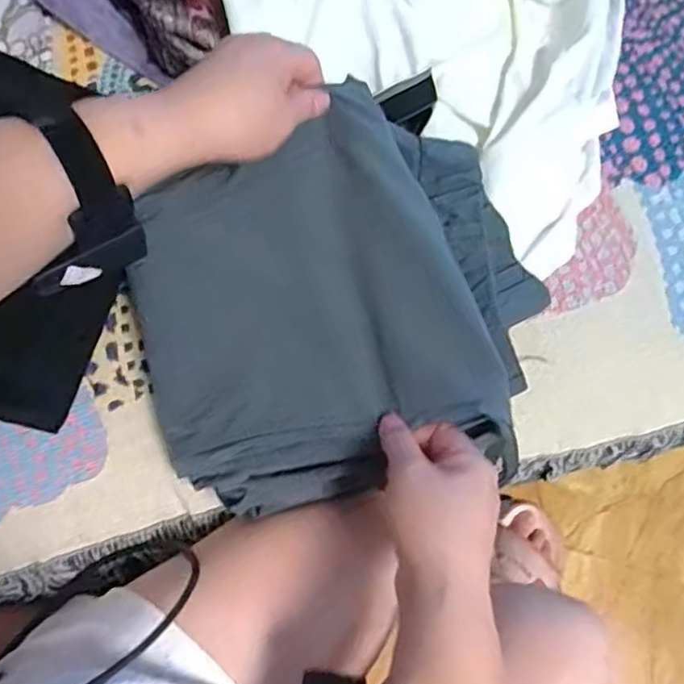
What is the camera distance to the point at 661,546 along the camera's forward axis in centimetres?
87.1

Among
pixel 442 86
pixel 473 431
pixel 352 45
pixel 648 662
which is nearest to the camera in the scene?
pixel 473 431

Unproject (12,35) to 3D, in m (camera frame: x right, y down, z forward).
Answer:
(-0.266, -0.247, 0.512)

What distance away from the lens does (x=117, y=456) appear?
0.46 metres

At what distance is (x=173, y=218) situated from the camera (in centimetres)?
43.1

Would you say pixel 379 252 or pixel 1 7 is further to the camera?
pixel 1 7

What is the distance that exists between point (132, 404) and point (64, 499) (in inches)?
3.20

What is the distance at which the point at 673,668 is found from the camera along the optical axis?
2.706ft

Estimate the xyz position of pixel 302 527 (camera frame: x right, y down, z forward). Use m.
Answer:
(-0.025, 0.119, 0.414)

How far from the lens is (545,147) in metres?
0.50

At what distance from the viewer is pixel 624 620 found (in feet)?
2.78

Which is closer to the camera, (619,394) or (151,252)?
(151,252)

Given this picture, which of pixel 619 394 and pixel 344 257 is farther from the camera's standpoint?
pixel 619 394

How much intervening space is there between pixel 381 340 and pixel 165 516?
0.20 metres

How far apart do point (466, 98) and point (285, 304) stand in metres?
0.25

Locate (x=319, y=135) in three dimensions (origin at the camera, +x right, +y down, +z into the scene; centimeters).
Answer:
(-1.6, -13.7, 42.7)

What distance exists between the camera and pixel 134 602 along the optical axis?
0.40 meters

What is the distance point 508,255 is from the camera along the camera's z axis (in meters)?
0.47

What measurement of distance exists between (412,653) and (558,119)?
390 millimetres

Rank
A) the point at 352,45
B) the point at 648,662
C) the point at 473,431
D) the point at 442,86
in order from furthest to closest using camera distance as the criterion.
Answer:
the point at 648,662, the point at 442,86, the point at 352,45, the point at 473,431

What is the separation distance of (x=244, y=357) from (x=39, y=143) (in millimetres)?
189

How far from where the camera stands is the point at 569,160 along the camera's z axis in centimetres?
51.0

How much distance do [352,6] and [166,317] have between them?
26.4cm
